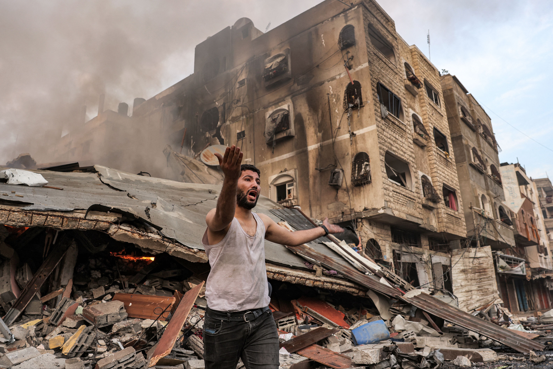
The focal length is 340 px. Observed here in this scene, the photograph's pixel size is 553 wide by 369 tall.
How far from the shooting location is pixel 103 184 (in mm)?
6586

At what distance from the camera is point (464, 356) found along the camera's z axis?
5.12 m

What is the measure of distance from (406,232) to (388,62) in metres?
7.45

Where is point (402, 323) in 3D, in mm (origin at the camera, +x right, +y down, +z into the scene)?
(2364, 2607, 6438)

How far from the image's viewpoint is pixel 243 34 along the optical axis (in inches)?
773

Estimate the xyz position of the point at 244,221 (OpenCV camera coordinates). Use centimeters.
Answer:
(-21, 24, 218)

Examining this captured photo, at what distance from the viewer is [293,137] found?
1497 cm

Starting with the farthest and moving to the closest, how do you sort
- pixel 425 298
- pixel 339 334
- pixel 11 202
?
pixel 425 298
pixel 339 334
pixel 11 202

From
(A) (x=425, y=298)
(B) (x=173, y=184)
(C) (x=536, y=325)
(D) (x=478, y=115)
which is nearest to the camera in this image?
(A) (x=425, y=298)

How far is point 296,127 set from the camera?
1505 centimetres

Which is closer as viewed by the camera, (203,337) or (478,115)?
(203,337)

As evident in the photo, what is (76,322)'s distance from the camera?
4.38 m

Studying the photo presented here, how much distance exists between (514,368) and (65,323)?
5.97 m

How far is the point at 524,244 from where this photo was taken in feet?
87.9

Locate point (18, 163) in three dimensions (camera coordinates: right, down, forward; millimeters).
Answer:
(-9512, -772, 12664)

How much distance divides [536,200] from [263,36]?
120 ft

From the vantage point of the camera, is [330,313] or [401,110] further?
[401,110]

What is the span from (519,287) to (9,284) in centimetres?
2886

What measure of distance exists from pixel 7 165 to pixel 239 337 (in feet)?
39.8

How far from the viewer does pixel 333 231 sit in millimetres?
2705

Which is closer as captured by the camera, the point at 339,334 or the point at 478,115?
the point at 339,334

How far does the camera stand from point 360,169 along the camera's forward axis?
12.6 meters

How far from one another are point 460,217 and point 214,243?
18.0 m
